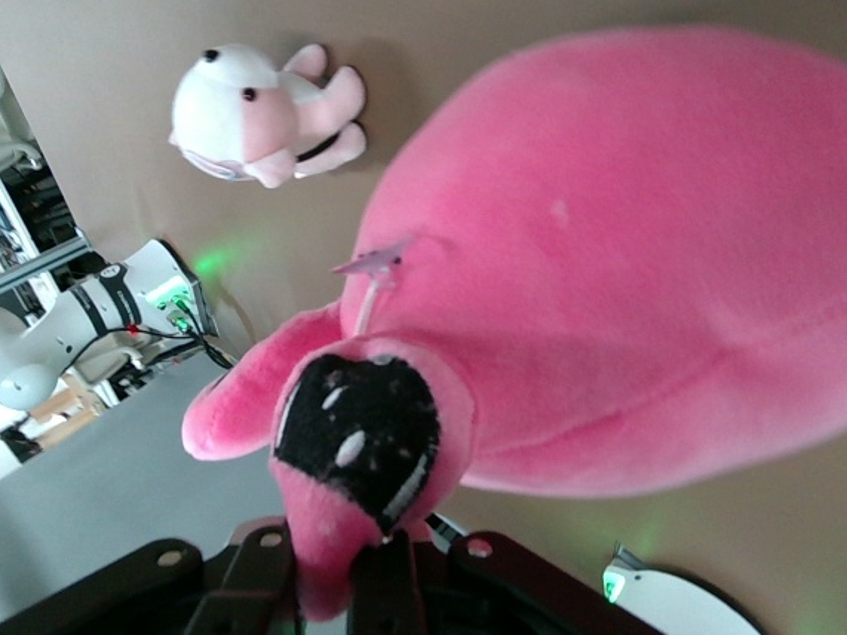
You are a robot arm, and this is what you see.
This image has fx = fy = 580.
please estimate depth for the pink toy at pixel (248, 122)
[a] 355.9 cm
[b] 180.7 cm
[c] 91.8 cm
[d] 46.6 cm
d
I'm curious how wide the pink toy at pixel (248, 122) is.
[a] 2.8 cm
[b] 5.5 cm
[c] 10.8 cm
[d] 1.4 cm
c
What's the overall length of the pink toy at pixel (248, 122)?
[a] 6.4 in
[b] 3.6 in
a
